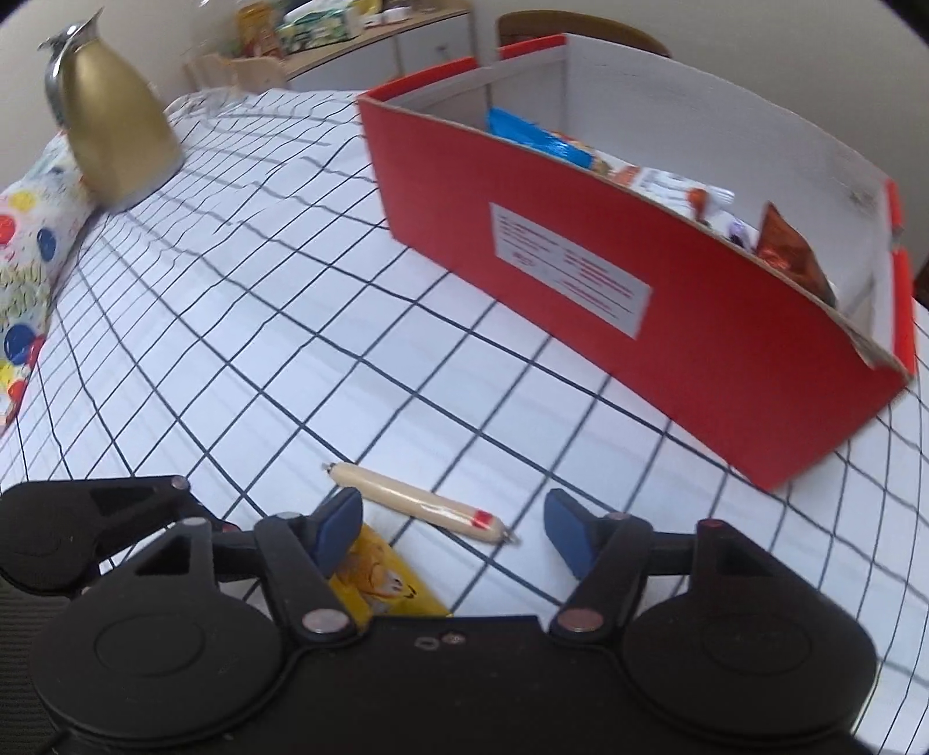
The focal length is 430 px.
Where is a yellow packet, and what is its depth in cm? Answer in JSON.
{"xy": [384, 581], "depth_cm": 14.6}
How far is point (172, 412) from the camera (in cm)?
22.8
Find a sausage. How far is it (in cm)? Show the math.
Pixel: (421, 504)
Edge pixels: (326, 471), (516, 539)
Size in pixels = sqrt((516 - 326)^2 + (539 - 471)^2) = 202 px
Real size ≈ 9.1 cm
Distance = focal length * real size / size in pixels = 430 * 9.1 / 202 = 19.4 cm
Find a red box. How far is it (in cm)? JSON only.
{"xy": [697, 360], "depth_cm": 15.4}
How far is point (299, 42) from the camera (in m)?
0.614
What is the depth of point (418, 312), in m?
0.246
